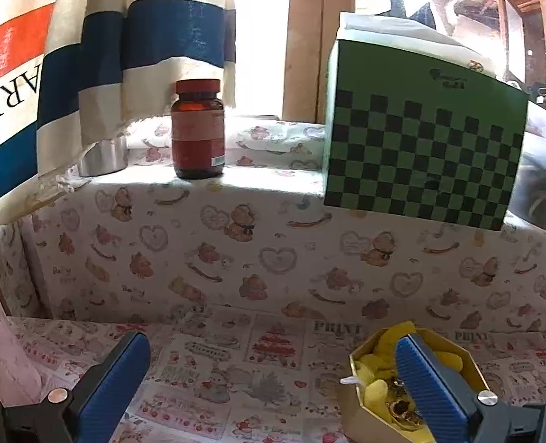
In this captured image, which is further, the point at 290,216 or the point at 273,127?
the point at 273,127

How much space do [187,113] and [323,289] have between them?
0.221 metres

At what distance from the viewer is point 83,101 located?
0.186 meters

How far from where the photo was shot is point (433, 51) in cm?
19.2

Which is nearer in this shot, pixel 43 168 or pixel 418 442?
pixel 418 442

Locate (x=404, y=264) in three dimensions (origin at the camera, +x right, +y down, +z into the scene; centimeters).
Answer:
(12.9, 4.0, 26.3)

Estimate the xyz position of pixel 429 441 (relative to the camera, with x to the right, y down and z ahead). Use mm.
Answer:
(100, 135, 124)

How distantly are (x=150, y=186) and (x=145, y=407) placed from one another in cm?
20.6

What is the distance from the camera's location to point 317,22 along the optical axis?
33.2 cm

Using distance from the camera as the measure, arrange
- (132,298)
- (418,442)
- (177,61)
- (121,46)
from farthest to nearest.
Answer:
(132,298) → (177,61) → (121,46) → (418,442)

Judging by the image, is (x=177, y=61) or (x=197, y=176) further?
(x=197, y=176)

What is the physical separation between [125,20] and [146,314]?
1.080ft

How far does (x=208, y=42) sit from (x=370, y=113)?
0.169 meters

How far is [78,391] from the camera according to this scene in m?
0.059

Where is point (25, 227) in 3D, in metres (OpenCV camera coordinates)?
(-0.349, -0.002, 0.302)

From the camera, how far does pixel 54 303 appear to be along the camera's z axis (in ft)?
1.057

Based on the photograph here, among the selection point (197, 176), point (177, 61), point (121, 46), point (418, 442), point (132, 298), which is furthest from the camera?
point (132, 298)

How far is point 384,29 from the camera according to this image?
20.3 cm

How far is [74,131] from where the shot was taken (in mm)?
198

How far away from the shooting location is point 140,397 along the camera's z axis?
192 mm

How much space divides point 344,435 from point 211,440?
0.324 feet

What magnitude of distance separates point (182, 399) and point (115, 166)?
0.282 metres

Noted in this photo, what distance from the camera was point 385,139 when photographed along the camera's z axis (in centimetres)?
20.2
